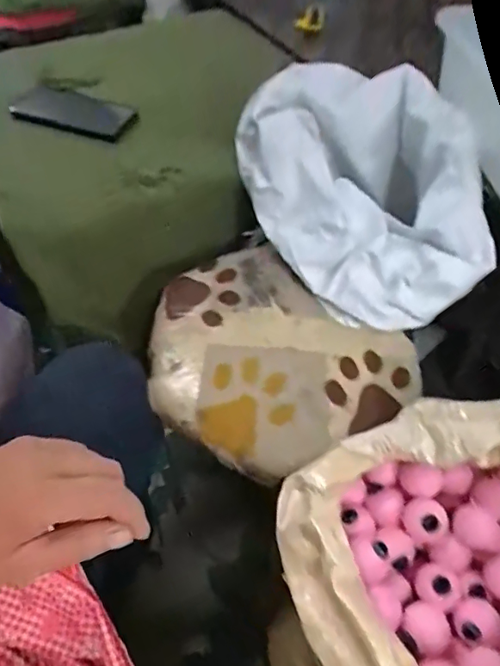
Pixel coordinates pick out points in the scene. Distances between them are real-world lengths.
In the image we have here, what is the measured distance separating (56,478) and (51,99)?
0.737 m

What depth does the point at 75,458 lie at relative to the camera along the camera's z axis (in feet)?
1.024

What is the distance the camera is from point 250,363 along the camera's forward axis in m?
0.583

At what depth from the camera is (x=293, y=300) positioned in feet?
2.025

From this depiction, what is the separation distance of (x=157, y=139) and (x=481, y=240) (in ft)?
1.860

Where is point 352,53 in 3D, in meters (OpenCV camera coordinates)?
(0.166, -0.453, 0.835)

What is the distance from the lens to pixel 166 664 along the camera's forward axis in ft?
2.570

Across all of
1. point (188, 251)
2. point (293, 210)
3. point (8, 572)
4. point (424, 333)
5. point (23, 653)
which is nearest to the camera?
point (8, 572)

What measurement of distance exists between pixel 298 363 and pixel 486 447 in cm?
20.7

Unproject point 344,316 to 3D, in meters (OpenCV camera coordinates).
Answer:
(0.111, -0.020, 0.604)

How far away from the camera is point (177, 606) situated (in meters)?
0.832

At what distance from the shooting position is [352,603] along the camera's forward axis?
0.397m

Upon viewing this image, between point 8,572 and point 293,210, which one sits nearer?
point 8,572

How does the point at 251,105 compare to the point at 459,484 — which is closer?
the point at 459,484

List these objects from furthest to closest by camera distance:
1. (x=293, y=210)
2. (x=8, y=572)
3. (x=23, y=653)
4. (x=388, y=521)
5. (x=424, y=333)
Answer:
(x=424, y=333) → (x=293, y=210) → (x=388, y=521) → (x=23, y=653) → (x=8, y=572)

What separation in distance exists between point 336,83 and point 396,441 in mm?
435

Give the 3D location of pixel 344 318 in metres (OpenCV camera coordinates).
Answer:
(0.111, -0.017, 0.603)

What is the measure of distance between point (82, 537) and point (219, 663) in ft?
2.031

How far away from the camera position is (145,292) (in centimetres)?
77.3

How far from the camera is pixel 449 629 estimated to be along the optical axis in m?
0.458

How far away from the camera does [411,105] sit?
0.645 meters

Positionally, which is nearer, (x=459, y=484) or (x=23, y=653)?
(x=23, y=653)

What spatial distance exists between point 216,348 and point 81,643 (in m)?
0.306
